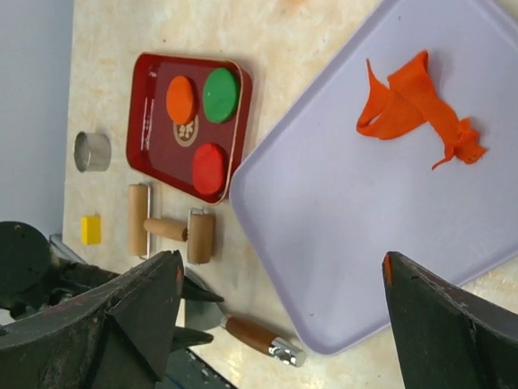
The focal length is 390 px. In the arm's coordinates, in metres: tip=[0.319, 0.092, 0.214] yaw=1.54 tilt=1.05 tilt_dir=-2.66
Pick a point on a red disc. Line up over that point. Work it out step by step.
Red disc: pixel (210, 178)
Going straight down, the gripper lands at: (447, 230)
Error right in the picture ≈ -0.282 m
Error up in the picture ≈ 0.049 m
Picture right, in the arm's axes = (cos(yaw), sin(yaw)) = (cos(1.54), sin(1.54)) = (0.031, 1.000)
Picture up, in the arm's axes = (-sin(yaw), cos(yaw)) = (-1.000, 0.031)
Move = error right × picture right + error up × picture up = -0.282 × (0.031, 1.000) + 0.049 × (-1.000, 0.031) = (-0.058, -0.280) m
New position = tip + move = (0.319, 0.092) + (-0.058, -0.280) = (0.261, -0.188) m
Distance to move = √((-0.058)² + (-0.280)²) = 0.286 m
Lined up already (within 0.02 m)? 0.286 ≥ 0.02, so no
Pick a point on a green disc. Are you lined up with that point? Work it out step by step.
Green disc: pixel (220, 86)
Going straight down, the gripper lands at: (447, 230)
Error right in the picture ≈ -0.259 m
Error up in the picture ≈ 0.156 m
Picture right, in the arm's axes = (cos(yaw), sin(yaw)) = (cos(1.54), sin(1.54)) = (0.031, 1.000)
Picture up, in the arm's axes = (-sin(yaw), cos(yaw)) = (-1.000, 0.031)
Move = error right × picture right + error up × picture up = -0.259 × (0.031, 1.000) + 0.156 × (-1.000, 0.031) = (-0.164, -0.254) m
New position = tip + move = (0.319, 0.092) + (-0.164, -0.254) = (0.155, -0.162) m
Distance to move = √((-0.164)² + (-0.254)²) = 0.302 m
Lined up (within 0.02 m)? 0.302 ≥ 0.02, so no
